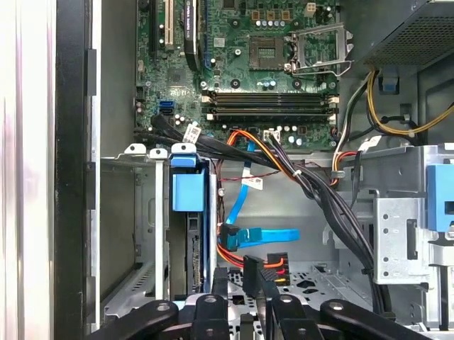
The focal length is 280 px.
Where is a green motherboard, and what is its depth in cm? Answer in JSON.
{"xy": [243, 35], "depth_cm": 34.4}
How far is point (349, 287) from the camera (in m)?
0.296
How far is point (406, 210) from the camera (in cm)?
19.6
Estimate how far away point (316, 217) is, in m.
0.358
